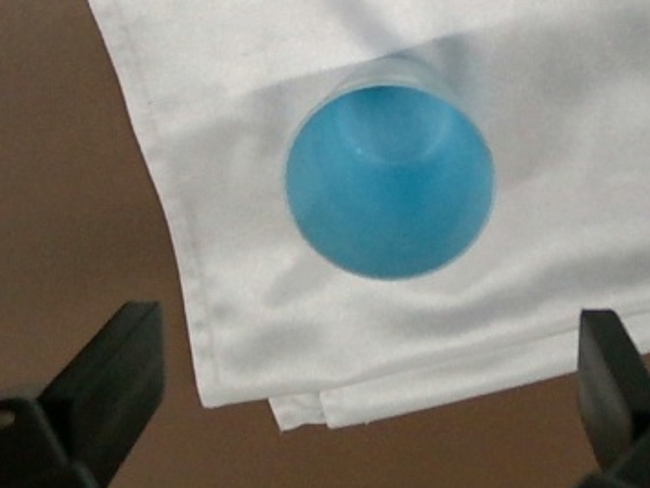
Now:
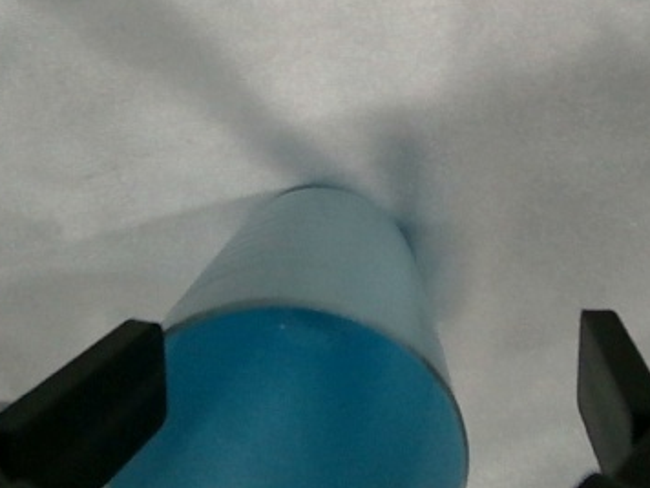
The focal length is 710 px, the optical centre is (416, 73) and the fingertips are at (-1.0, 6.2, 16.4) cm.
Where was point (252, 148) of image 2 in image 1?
[355, 33]
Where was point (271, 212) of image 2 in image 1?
[362, 71]
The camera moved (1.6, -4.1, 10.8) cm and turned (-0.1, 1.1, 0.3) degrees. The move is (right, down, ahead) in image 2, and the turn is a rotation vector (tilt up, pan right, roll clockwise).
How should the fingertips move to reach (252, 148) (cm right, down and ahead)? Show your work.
Same point in image 1: (355, 33)
Lens distortion: small
With the camera's turn undone = (355, 33) rotated by (0.1, -1.1, -0.3) degrees = (341, 32)
Disparity in y = 32 - 148 = -116 px
Pixels from centre = 32 - 73 = -41 px
Depth = (focal length * move down - pixels from centre * move ahead) / disparity = (710 * (-4.1) - (-41) * 10.8) / (-116) = (-2911 - (-442.8)) / (-116) = -2468.2 / (-116) = 21.3 cm
Right of the camera = (x - centre x) * depth / focal length = (252 - 416) * 21.3 / 710 = -4.9 cm
Down from the camera = (y - centre y) * depth / focal length = (148 - 73) * 21.3 / 710 = 2.2 cm
Offset = (right, down, depth) - fingertips = (-4.9, 2.2, 21.3) - (-1.0, 6.2, 16.4) = (-3.9, -4.0, 4.9) cm
Between the fingers? no
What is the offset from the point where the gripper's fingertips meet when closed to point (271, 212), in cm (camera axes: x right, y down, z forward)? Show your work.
Same point in image 1: (362, 71)
Lens distortion: small
With the camera's turn undone = (362, 71) rotated by (0.1, -1.1, -0.3) degrees = (348, 70)
Disparity in y = 70 - 212 = -142 px
Pixels from centre = 70 - 73 = -3 px
Depth = (focal length * move down - pixels from centre * move ahead) / disparity = (710 * (-4.1) - (-3) * 10.8) / (-142) = (-2911 - (-32.4)) / (-142) = -2878.6 / (-142) = 20.3 cm
Right of the camera = (x - centre x) * depth / focal length = (271 - 416) * 20.3 / 710 = -4.1 cm
Down from the camera = (y - centre y) * depth / focal length = (212 - 73) * 20.3 / 710 = 4.0 cm
Offset = (right, down, depth) - fingertips = (-4.1, 4.0, 20.3) - (-1.0, 6.2, 16.4) = (-3.1, -2.2, 3.9) cm
Between the fingers? no
